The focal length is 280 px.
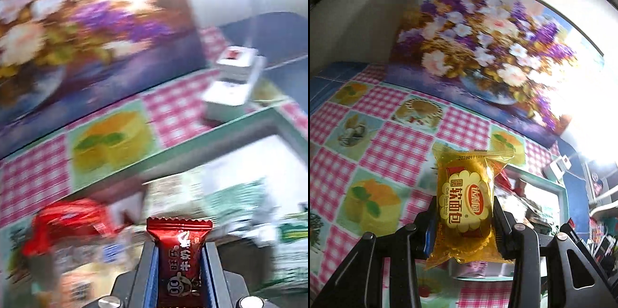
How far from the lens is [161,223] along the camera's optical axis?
12.4cm

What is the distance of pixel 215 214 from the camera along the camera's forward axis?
0.221 meters

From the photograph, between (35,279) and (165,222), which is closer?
(165,222)

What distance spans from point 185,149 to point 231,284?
21.1cm

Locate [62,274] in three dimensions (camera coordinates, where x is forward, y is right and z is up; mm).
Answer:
(182, -67, -85)

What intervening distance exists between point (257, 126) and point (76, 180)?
0.226 m

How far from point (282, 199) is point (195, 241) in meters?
0.166

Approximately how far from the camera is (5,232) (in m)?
0.326

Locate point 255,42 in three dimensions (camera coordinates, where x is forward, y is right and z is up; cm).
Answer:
(43.3, 17.0, 19.5)

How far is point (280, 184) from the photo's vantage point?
0.254 meters

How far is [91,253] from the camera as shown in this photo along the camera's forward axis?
19.3cm

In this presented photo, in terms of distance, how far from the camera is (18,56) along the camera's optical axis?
35.7 cm

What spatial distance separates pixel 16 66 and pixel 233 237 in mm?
366

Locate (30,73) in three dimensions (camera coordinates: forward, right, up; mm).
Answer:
(373, -182, 121)

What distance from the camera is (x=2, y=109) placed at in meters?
0.391

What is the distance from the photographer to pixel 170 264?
0.111 m

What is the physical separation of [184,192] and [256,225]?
0.071 metres

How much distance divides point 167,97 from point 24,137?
0.236 meters

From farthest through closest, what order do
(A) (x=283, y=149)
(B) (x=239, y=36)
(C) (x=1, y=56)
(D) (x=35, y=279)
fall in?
1. (B) (x=239, y=36)
2. (C) (x=1, y=56)
3. (A) (x=283, y=149)
4. (D) (x=35, y=279)

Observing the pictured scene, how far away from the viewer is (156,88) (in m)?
0.416

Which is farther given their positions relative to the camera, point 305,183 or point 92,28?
point 92,28

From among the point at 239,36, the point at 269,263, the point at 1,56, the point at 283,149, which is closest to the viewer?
the point at 269,263

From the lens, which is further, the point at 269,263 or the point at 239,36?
the point at 239,36
